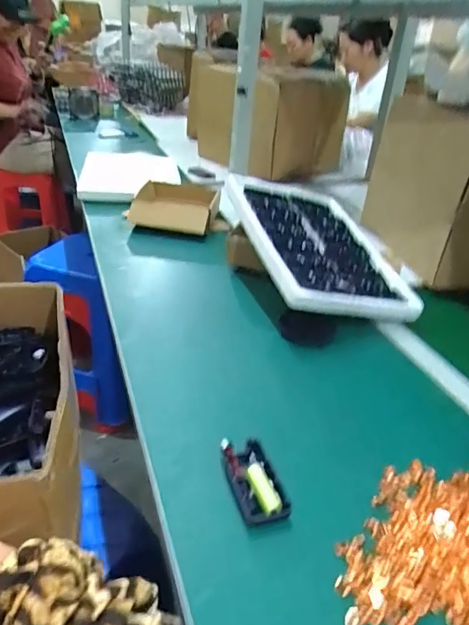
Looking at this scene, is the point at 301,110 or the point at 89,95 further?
the point at 89,95

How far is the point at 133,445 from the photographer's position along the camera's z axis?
1.43 meters

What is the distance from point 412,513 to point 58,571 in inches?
12.58

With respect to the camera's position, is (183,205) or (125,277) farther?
(183,205)

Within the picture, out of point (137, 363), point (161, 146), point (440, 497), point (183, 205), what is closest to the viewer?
point (440, 497)

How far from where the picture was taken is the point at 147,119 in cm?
207.8

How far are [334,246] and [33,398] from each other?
1.738ft

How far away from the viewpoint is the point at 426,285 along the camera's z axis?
34.03 inches

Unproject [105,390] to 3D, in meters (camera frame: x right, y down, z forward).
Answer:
(-0.371, 0.225, 1.392)

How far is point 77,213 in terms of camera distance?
2355mm

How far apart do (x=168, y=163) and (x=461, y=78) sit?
91.5 centimetres

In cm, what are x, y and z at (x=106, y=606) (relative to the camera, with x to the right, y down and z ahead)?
(-7.2, 16.7, 27.4)

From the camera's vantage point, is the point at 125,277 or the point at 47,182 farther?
the point at 47,182

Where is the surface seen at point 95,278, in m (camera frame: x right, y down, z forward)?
(-0.366, -0.090, 1.272)

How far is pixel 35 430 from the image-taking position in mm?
518

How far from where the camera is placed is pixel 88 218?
3.457ft

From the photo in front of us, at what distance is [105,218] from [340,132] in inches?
30.46

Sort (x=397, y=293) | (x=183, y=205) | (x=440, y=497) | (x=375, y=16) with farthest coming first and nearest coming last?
(x=375, y=16)
(x=183, y=205)
(x=397, y=293)
(x=440, y=497)

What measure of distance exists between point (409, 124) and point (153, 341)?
577 millimetres

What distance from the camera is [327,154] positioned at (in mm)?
1440

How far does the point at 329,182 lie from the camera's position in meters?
1.44

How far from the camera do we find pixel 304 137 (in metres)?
1.37

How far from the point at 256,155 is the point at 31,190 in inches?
53.11
